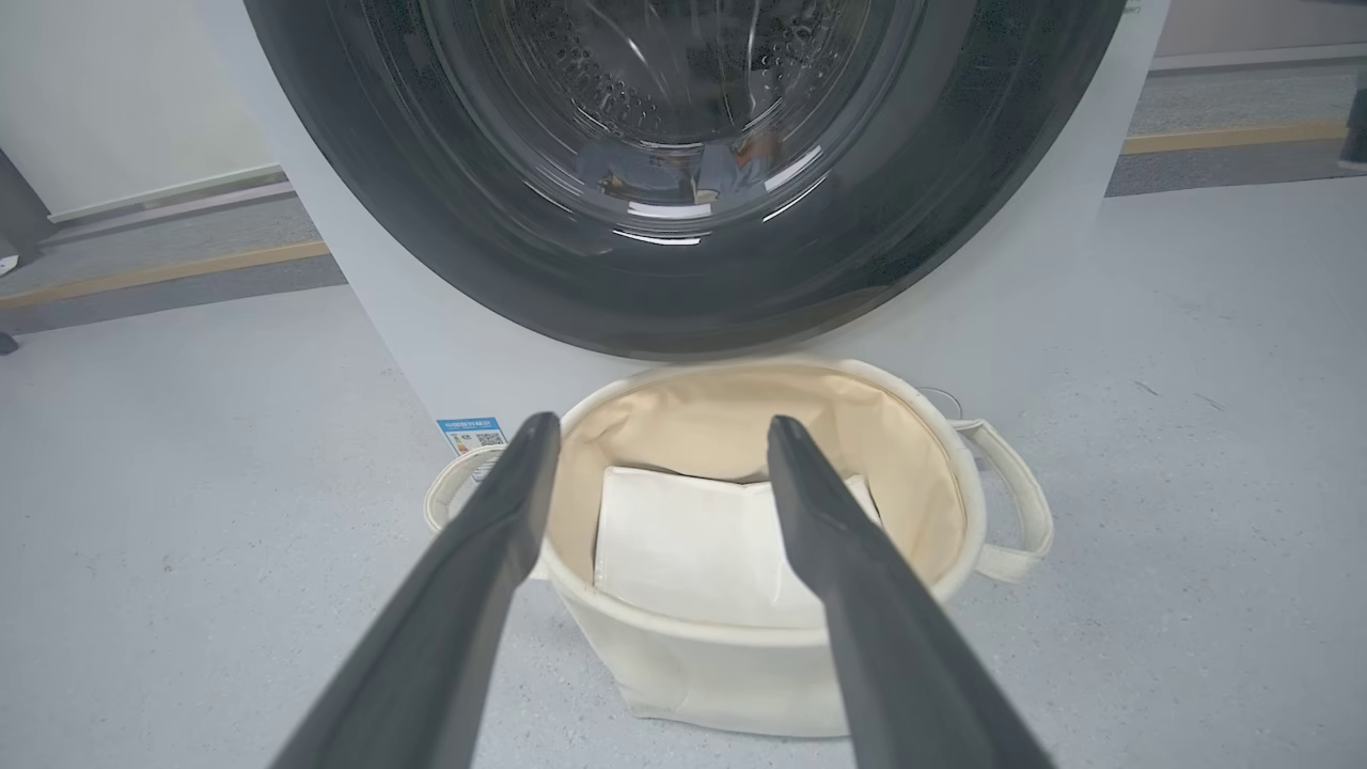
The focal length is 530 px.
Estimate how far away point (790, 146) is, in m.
0.40
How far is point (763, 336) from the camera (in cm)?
41.3
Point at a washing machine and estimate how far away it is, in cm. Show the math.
Location: (624, 185)
Opposite edges: (316, 225), (1089, 225)
Apparent size = 1089 - 316 = 773 px
True size ≈ 59.7 cm
Depth = focal length · true size / apparent size = 530 · 59.7 / 773 = 40.9 cm
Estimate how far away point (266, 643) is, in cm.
56.3
